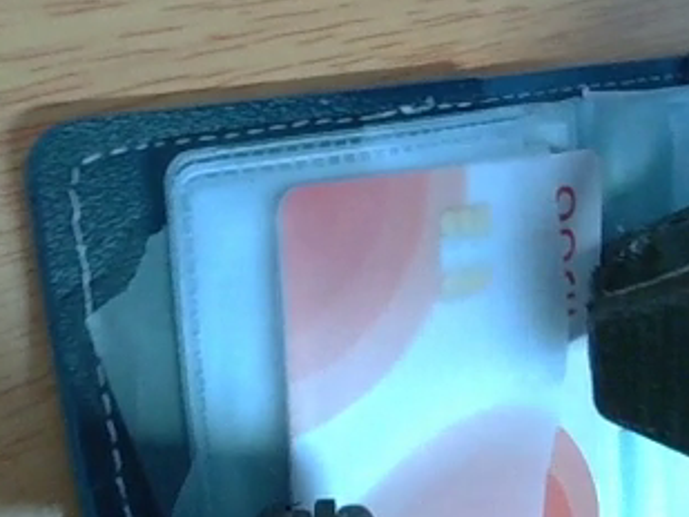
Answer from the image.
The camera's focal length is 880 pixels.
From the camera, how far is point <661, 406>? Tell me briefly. Measured from the camera, point <661, 406> is 11 cm away.
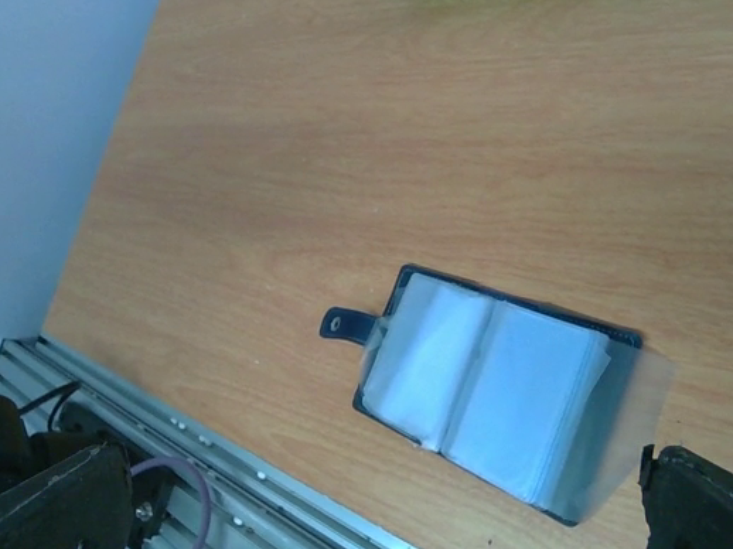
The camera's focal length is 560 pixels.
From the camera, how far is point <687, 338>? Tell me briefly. Measured from the camera, point <687, 338> is 27 cm away.
